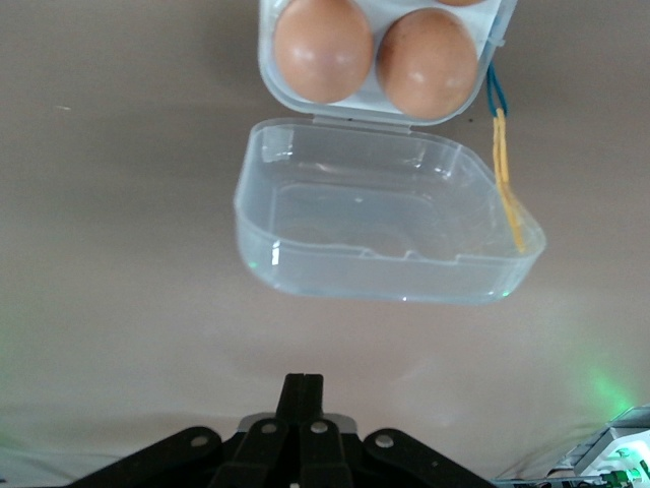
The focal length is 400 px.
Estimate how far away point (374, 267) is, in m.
0.17
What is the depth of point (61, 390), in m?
0.40
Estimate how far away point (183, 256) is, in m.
0.29
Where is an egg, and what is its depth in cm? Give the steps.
Location: (323, 36)
Opposite edges: (273, 51), (373, 51)
Size in pixels = 373 - 273 = 100 px
Actual size ≈ 4.0 cm
Distance from the camera = focal length × actual size / size in pixels = 400 × 4.0 / 100 = 16.0 cm
